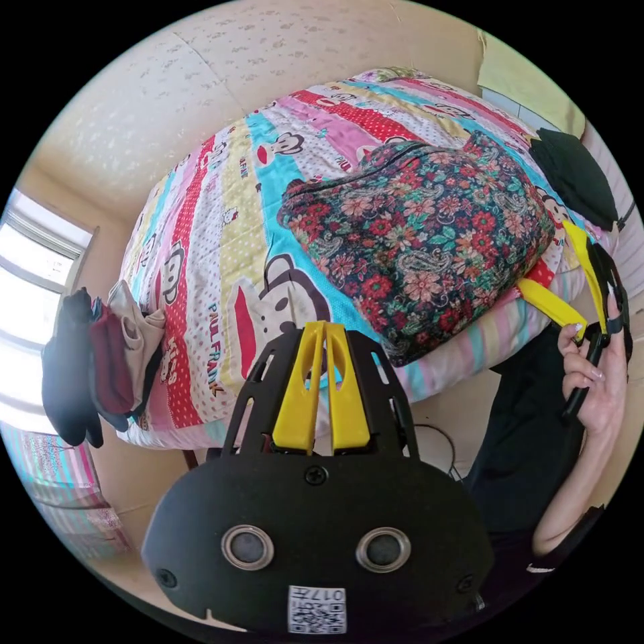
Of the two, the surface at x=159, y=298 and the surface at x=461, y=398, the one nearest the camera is the surface at x=159, y=298.
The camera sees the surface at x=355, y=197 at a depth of 25 centimetres.
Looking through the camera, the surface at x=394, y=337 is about 20 centimetres away.
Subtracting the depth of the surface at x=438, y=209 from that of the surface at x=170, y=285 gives 23 centimetres.
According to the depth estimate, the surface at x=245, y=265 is 35 centimetres from the camera.
